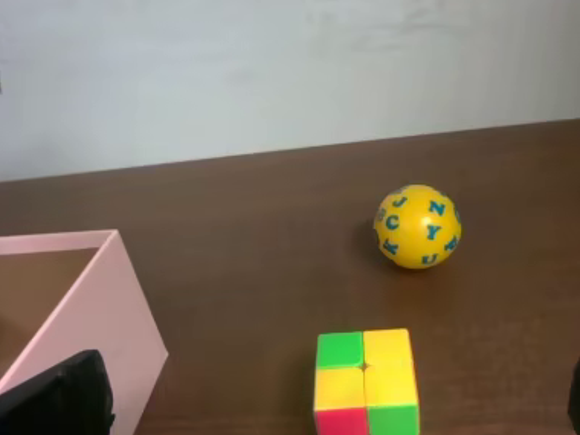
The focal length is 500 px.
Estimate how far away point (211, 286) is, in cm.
40.2
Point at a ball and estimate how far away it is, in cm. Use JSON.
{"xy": [417, 219], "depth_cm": 35.6}
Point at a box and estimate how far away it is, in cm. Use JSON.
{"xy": [43, 295], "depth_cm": 30.2}
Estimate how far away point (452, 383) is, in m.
0.295
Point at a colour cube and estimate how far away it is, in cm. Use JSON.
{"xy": [367, 396], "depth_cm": 23.4}
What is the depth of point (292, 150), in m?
0.631
